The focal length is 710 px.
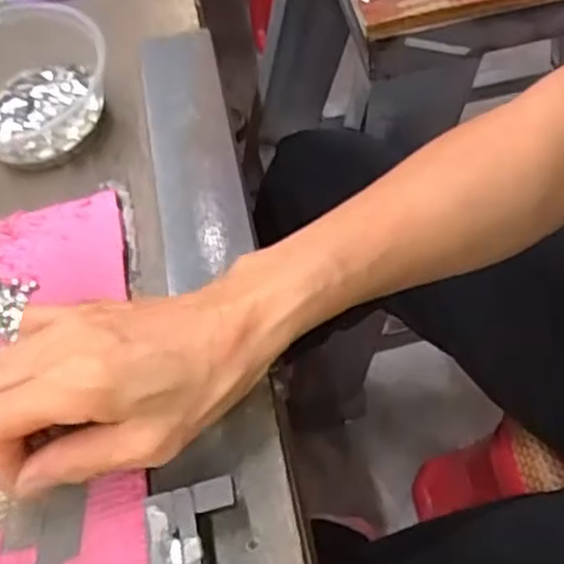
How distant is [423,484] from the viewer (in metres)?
1.009

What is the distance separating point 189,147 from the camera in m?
0.432

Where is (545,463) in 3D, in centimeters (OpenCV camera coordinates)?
(21.2, 14.4, 56.8)

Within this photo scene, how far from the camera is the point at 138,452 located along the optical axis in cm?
30.7

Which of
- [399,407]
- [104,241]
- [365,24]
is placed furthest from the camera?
[399,407]

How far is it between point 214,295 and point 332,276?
54mm

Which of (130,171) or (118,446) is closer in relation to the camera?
(118,446)

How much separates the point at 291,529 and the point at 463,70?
40.6 cm

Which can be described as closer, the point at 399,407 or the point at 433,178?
the point at 433,178

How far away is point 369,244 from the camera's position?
334mm

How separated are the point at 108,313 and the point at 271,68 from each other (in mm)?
689

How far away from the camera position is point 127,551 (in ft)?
1.100

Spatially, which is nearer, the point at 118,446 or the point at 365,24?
the point at 118,446

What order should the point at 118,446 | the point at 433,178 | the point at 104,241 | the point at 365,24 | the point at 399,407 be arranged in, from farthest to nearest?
the point at 399,407 > the point at 365,24 > the point at 104,241 > the point at 433,178 > the point at 118,446

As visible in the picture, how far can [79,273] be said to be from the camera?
15.62 inches

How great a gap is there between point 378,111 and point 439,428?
578 mm

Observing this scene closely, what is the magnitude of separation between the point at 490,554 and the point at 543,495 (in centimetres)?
6.0

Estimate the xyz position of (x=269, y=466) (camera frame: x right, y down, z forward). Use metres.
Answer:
(-0.004, 0.087, 0.356)

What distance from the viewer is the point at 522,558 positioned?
1.802ft

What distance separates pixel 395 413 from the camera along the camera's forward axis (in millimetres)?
1050

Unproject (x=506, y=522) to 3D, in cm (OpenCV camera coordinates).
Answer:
(17.5, 18.4, 55.7)

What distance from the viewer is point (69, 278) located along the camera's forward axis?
395 millimetres

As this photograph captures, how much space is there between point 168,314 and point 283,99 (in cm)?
73.3
